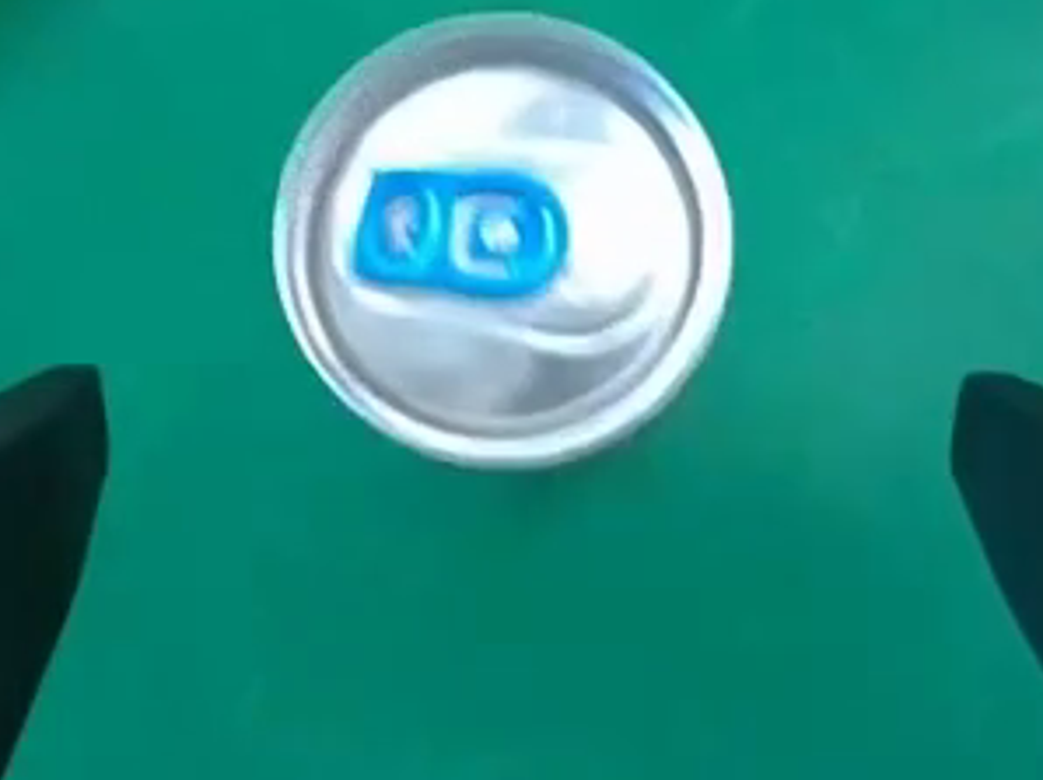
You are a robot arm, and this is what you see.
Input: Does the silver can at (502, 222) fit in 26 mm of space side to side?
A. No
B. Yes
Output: A. No
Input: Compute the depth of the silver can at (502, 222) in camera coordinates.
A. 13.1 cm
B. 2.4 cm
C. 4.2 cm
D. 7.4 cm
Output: A. 13.1 cm
